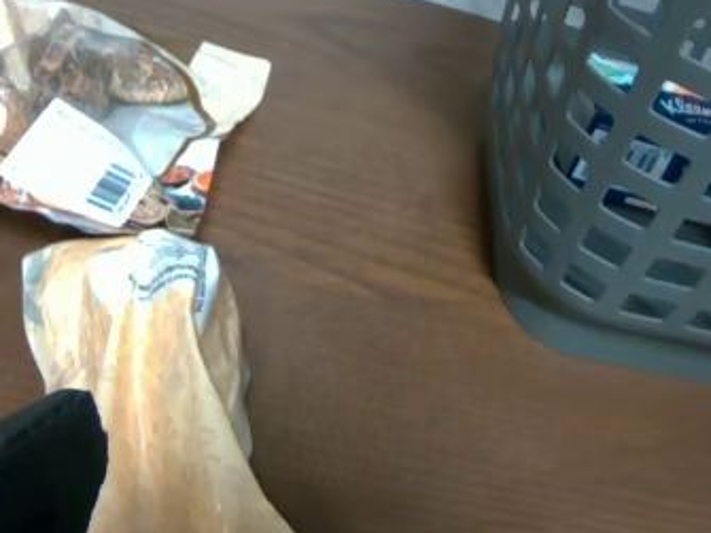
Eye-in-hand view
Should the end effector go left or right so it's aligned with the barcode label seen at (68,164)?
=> The answer is left.
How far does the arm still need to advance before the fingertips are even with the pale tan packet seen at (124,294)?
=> 11.1 cm from the fingertips.
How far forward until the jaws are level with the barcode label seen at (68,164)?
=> That'd be 17.7 cm.
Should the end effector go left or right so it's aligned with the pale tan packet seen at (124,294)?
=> Pretty sure it's left.
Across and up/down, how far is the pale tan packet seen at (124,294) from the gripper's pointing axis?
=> Shift 9.7 cm left and 5.5 cm down.
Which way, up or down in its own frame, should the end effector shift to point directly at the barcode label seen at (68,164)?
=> The gripper should go down.
